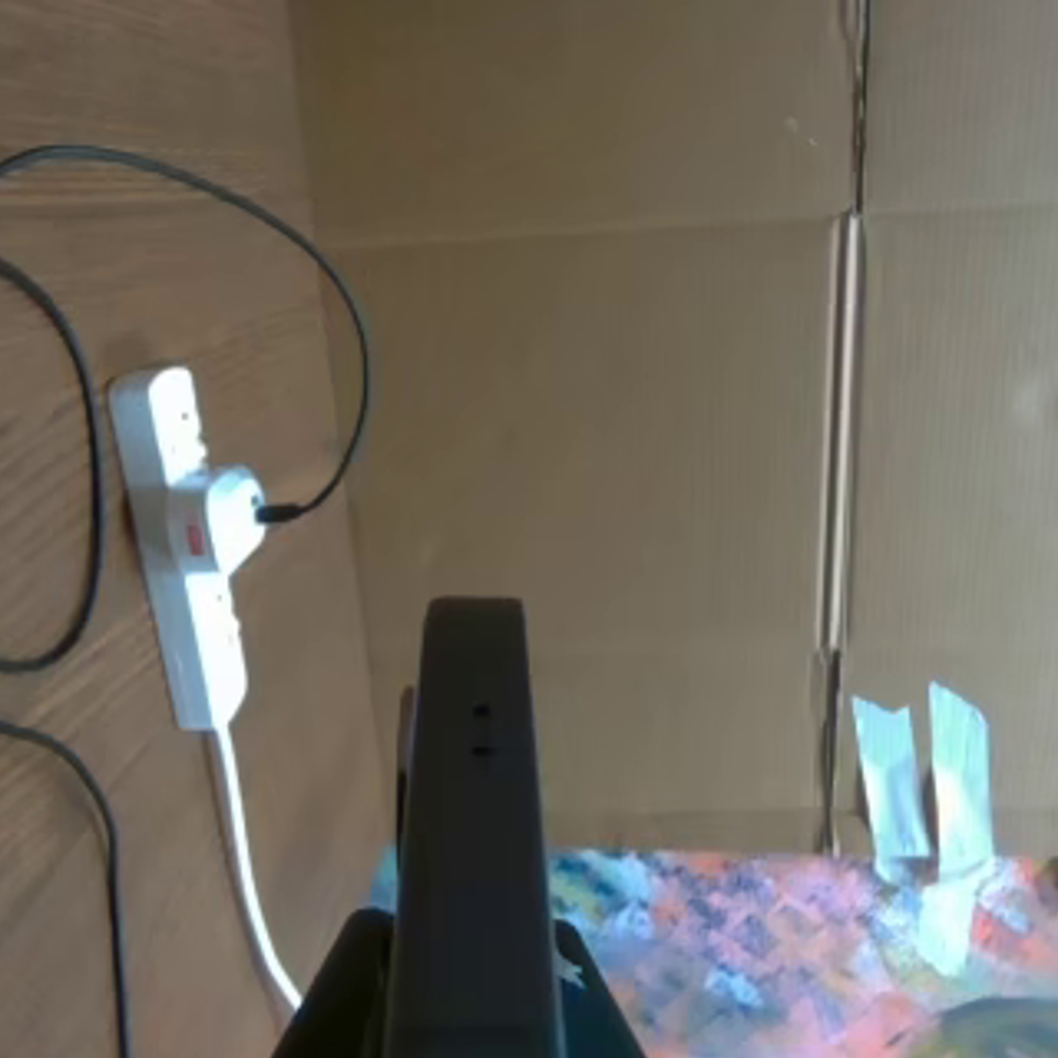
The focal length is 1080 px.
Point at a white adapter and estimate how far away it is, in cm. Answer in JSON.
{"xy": [193, 500], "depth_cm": 56.4}
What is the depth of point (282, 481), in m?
0.812
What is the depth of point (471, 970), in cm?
7.6
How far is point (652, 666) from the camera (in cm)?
101.7
